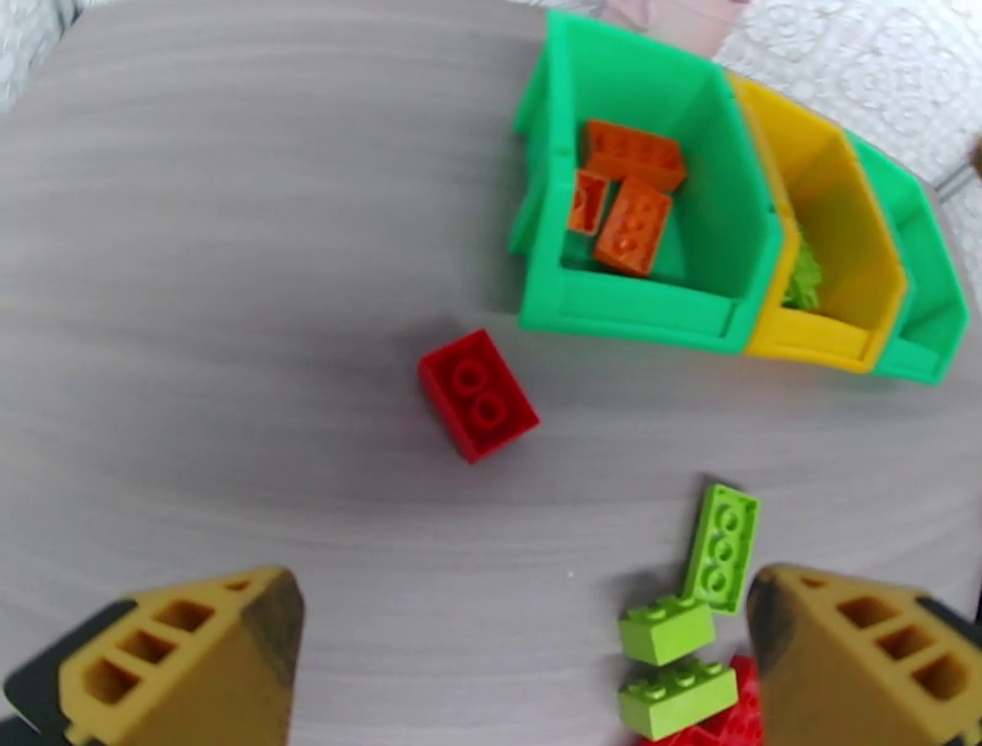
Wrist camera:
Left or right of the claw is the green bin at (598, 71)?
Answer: right
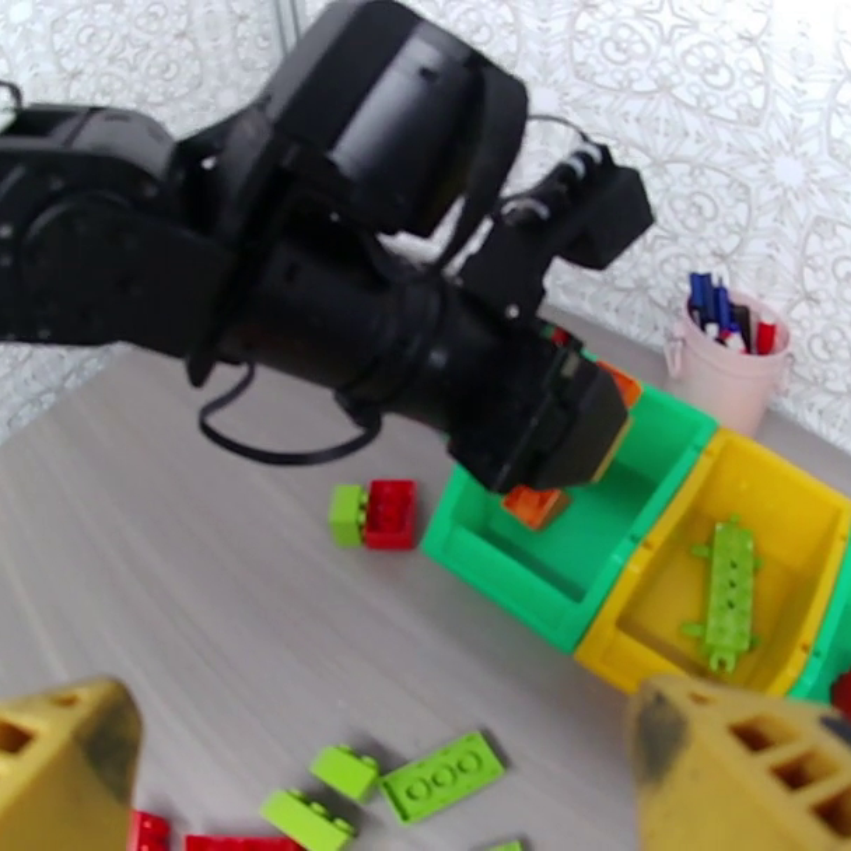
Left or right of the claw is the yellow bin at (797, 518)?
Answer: right
